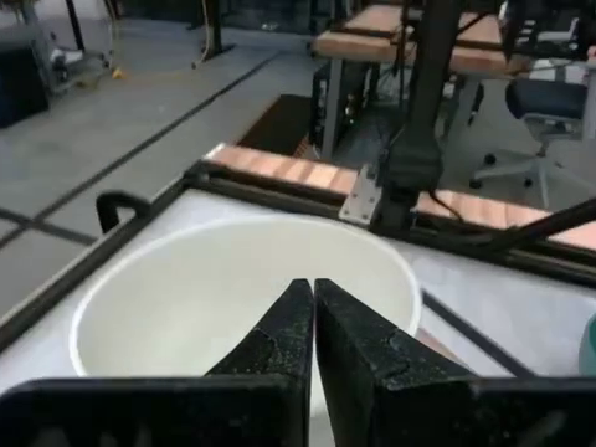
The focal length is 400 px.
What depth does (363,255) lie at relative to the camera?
22.9 centimetres

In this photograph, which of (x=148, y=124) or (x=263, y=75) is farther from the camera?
(x=263, y=75)

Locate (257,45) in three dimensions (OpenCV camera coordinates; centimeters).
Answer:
(-52.0, -226.8, 511.1)

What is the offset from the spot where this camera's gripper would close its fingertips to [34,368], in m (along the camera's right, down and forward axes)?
(-0.297, 0.141, 0.316)

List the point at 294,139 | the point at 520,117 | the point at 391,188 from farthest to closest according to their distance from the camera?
the point at 294,139, the point at 520,117, the point at 391,188

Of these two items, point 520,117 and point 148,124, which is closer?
point 520,117

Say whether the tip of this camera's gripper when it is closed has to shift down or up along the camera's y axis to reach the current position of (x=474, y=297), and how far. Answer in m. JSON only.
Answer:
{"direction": "down", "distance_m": 0.081}

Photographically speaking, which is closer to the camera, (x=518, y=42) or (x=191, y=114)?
(x=518, y=42)

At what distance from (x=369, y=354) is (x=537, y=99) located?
251.7cm

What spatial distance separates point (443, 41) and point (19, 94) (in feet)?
11.785

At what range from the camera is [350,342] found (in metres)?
0.071

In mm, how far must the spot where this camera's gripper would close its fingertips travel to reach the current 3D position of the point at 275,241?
137

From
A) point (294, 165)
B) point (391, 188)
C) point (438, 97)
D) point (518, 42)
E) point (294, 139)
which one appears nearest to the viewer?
point (438, 97)

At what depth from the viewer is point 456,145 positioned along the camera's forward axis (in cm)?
297.2

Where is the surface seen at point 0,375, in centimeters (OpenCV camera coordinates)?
(-32.4, 16.6, 41.4)

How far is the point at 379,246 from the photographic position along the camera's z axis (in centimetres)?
22.0

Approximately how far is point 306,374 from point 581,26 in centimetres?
206.4

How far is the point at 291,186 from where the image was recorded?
74.0 cm

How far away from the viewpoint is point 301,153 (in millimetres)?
2777

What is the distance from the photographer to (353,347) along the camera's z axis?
6.9 cm

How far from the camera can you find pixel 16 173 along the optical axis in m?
2.448

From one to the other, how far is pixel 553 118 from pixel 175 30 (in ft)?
15.739

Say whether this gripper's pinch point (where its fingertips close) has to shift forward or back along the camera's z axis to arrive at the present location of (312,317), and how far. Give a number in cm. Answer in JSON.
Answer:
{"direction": "back", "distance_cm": 2.7}

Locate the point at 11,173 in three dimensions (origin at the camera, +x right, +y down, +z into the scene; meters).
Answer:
(-1.826, -0.321, 2.444)

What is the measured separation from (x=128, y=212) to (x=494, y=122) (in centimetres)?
339.0

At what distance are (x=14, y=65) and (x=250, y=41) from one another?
2851 millimetres

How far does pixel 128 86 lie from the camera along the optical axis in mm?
3860
